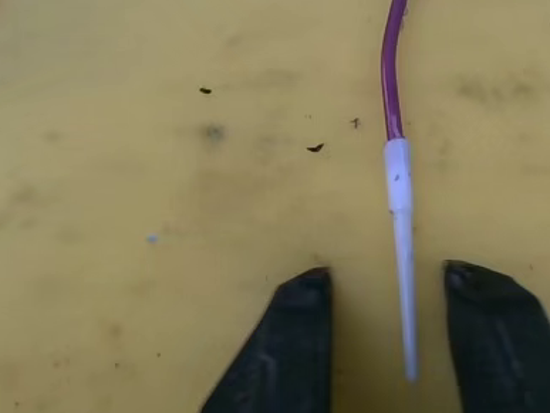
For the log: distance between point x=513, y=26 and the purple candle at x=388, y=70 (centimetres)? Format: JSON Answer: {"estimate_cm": 3.1}
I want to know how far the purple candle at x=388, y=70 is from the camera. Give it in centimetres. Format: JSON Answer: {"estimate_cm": 11.4}
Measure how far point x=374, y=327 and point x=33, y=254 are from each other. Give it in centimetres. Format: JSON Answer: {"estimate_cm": 6.4}
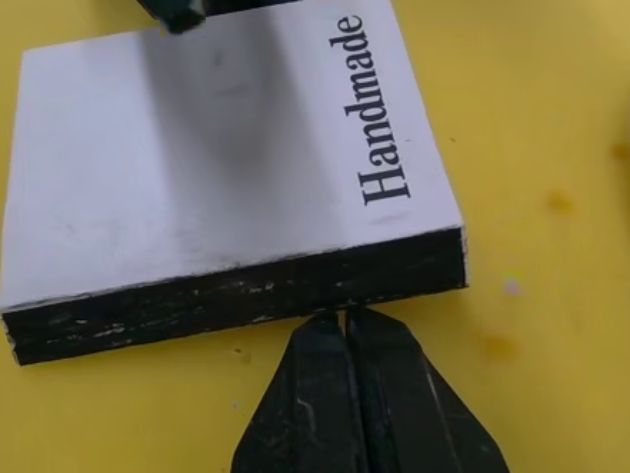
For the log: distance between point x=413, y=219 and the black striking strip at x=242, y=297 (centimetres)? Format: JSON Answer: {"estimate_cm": 3.3}
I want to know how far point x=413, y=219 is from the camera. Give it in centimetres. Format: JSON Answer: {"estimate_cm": 9.9}
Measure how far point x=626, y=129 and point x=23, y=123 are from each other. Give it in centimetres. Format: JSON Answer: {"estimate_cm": 13.5}
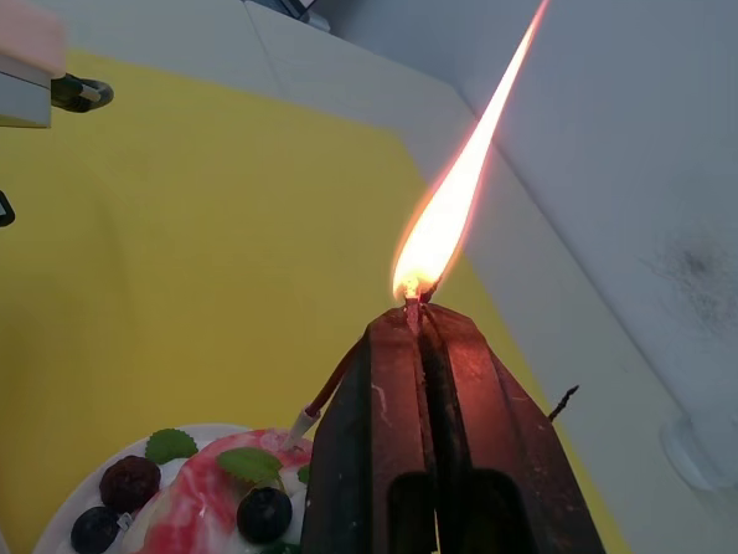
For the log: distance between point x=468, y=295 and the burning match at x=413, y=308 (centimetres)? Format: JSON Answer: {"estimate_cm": 32.5}
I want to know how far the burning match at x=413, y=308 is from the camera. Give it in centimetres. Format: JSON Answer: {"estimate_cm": 9.4}
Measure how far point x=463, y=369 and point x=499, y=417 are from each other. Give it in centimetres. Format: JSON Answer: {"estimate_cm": 0.9}
